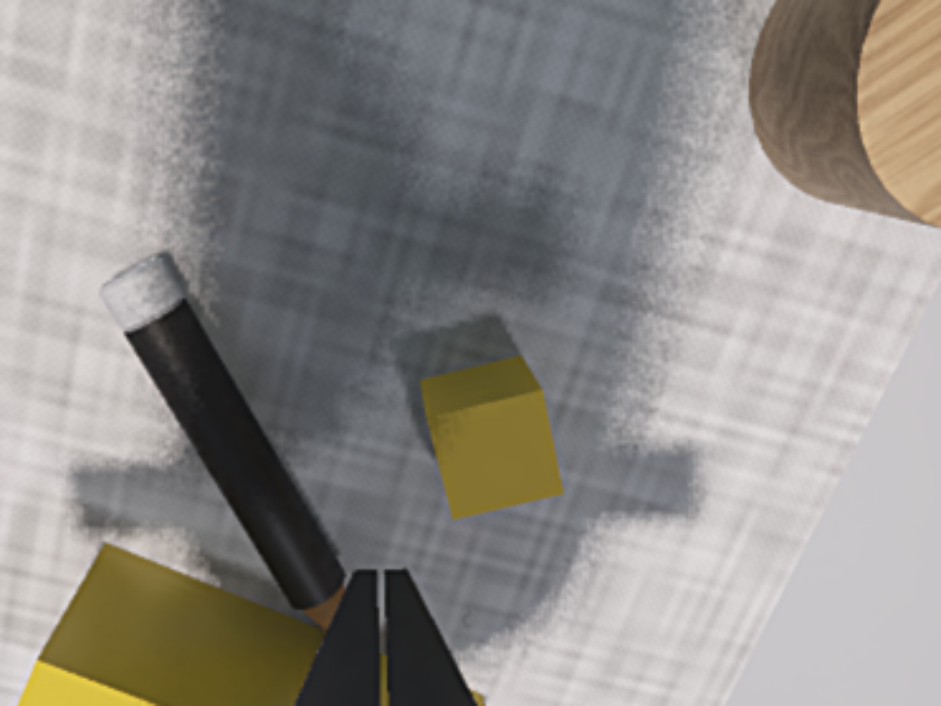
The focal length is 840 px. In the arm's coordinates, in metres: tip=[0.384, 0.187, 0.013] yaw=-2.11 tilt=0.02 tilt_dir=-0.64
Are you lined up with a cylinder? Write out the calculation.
Cylinder: pixel (899, 69)
Spot straight below the gripper: (377, 485)
Gap right in the picture: about 0.074 m
Gap up in the picture: about 0.078 m
Picture right, in the arm's axes = (cos(yaw), sin(yaw)) = (cos(-2.11), sin(-2.11)) = (-0.513, -0.858)
Picture up, in the arm's axes = (-sin(yaw), cos(yaw)) = (0.858, -0.513)
Move = gap right * picture right + gap up * picture up = 0.074 * (-0.513, -0.858) + 0.078 * (0.858, -0.513) = (0.029, -0.104) m
Target = tip + move = (0.384, 0.187) + (0.029, -0.104) = (0.413, 0.083) m
Length of the move = sqrt(0.029^2 + (-0.104)^2) = 0.108 m
Lined up (within 0.02 m)? 0.108 >= 0.02, so no
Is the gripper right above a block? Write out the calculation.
Block: pixel (492, 436)
Spot straight below the gripper: (377, 485)
Gap right in the picture: about 0.020 m
Gap up in the picture: about 0.019 m
Picture right, in the arm's axes = (cos(yaw), sin(yaw)) = (cos(-2.11), sin(-2.11)) = (-0.513, -0.858)
Picture up, in the arm's axes = (-sin(yaw), cos(yaw)) = (0.858, -0.513)
Move = gap right * picture right + gap up * picture up = 0.020 * (-0.513, -0.858) + 0.019 * (0.858, -0.513) = (0.006, -0.027) m
Target = tip + move = (0.384, 0.187) + (0.006, -0.027) = (0.390, 0.160) m
Length of the move = sqrt(0.006^2 + (-0.027)^2) = 0.028 m
Lined up (within 0.02 m)? 0.028 >= 0.02, so no
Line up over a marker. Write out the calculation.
Marker: pixel (226, 436)
Spot straight below the gripper: (377, 485)
Gap right in the picture: about -0.028 m
Gap up in the picture: about 0.018 m
Picture right, in the arm's axes = (cos(yaw), sin(yaw)) = (cos(-2.11), sin(-2.11)) = (-0.513, -0.858)
Picture up, in the arm's axes = (-sin(yaw), cos(yaw)) = (0.858, -0.513)
Move = gap right * picture right + gap up * picture up = -0.028 * (-0.513, -0.858) + 0.018 * (0.858, -0.513) = (0.030, 0.015) m
Target = tip + move = (0.384, 0.187) + (0.030, 0.015) = (0.414, 0.202) m
Length of the move = sqrt(0.030^2 + 0.015^2) = 0.034 m
Lined up before moving (within 0.02 m)? 0.034 >= 0.02, so no
